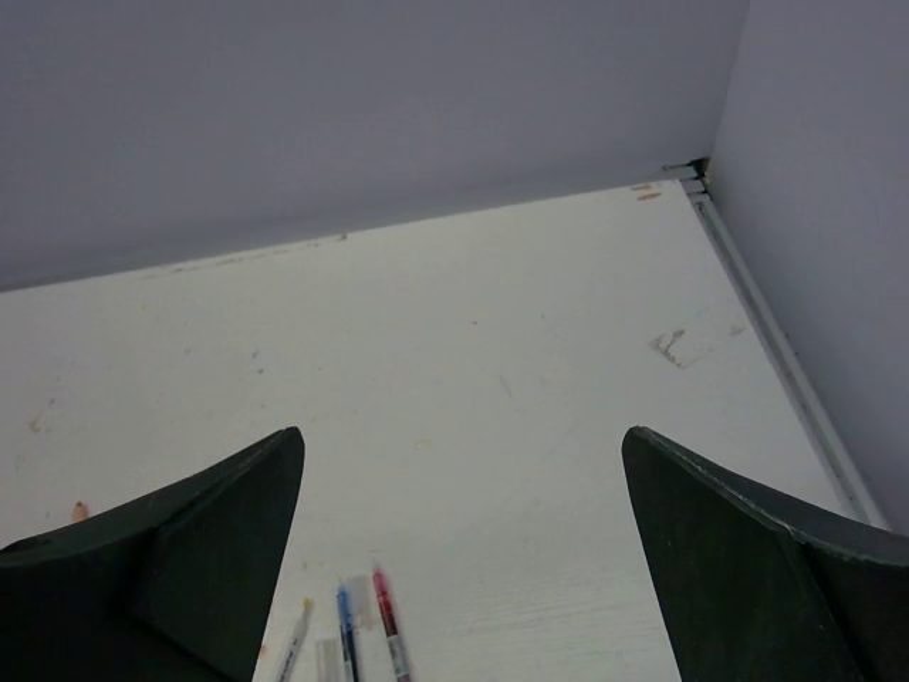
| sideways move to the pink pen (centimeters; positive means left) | 5.4 |
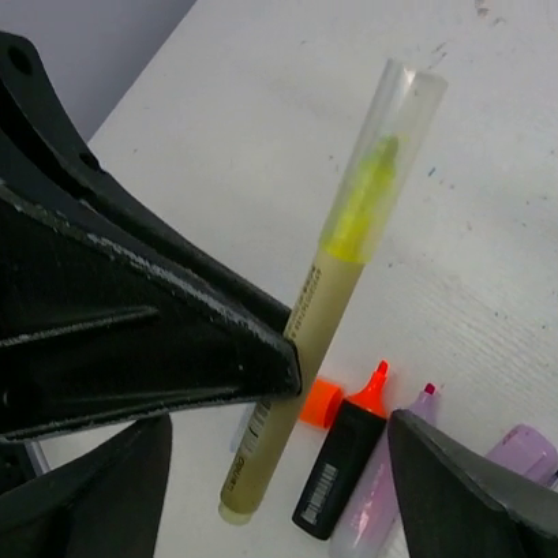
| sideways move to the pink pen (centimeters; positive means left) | -4.6 |
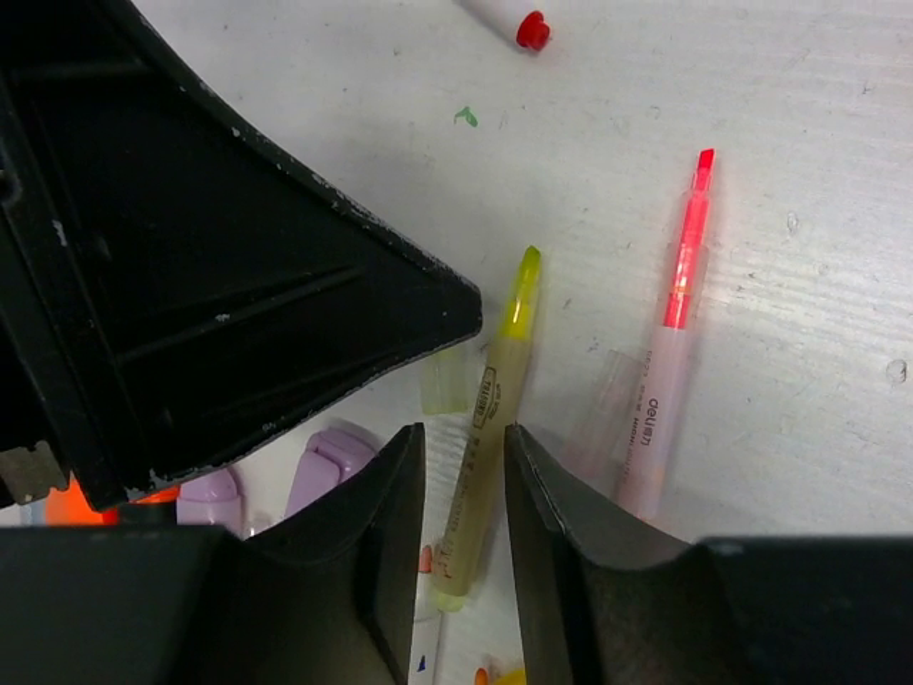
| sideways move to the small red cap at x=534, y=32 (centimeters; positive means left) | -1.9 |
